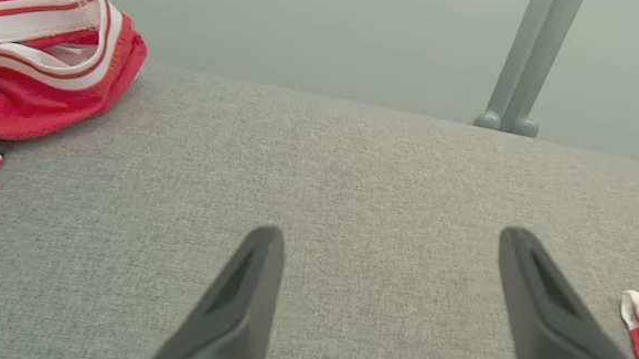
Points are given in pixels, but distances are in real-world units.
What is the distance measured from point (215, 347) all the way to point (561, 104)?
765 mm

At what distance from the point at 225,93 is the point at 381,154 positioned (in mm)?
129

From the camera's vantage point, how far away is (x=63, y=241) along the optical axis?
0.852ft

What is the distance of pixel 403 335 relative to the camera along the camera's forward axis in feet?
0.809

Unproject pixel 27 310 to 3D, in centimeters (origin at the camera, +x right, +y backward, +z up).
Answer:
(-12.1, -22.8, -5.5)

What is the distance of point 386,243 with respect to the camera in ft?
0.969

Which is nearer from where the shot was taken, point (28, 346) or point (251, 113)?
point (28, 346)

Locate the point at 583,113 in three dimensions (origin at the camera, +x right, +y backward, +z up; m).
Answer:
(0.382, -0.748, 0.097)

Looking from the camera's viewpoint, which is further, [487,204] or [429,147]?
[429,147]

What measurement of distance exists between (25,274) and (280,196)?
5.14 inches

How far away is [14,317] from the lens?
22.5cm

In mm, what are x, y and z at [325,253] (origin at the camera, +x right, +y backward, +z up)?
(3, -280, -39)

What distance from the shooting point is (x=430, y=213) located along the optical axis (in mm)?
325

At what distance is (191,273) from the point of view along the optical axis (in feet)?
0.839

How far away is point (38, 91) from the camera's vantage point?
317mm

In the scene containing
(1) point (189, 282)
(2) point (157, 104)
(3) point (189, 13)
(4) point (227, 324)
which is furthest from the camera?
(3) point (189, 13)

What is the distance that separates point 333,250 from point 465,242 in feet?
0.267

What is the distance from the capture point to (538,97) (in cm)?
73.7

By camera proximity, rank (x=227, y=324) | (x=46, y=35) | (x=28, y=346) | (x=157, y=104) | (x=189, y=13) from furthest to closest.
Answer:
(x=189, y=13), (x=157, y=104), (x=46, y=35), (x=28, y=346), (x=227, y=324)

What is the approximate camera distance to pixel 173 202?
0.293m

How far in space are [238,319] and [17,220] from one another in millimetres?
223

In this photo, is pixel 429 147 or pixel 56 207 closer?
pixel 56 207
